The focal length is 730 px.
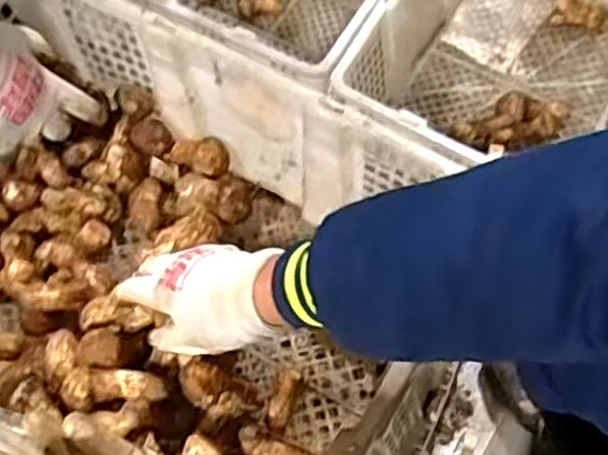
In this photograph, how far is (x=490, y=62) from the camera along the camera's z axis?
110.4 centimetres

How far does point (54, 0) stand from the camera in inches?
27.21

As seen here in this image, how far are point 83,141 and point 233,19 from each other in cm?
48.9

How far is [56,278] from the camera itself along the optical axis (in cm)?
68.8

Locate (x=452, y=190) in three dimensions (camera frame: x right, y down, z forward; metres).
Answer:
(0.084, -0.019, 0.409)

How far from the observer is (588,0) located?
1120 mm

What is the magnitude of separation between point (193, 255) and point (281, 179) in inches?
7.55

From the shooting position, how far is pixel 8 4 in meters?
0.686

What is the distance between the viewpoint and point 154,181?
71.4 cm

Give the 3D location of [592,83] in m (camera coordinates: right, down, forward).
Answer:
(0.428, -0.208, 1.074)

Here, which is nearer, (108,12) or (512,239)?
(512,239)

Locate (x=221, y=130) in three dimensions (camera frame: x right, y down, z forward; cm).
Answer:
(-7.5, -8.7, 71.0)

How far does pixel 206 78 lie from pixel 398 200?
0.917 feet

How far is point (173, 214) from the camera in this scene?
0.718 m

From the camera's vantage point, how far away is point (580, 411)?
0.470 m

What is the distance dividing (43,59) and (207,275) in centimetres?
27.6

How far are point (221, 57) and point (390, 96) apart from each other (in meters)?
0.481

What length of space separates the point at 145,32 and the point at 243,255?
0.715 feet

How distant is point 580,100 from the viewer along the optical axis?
105.9cm
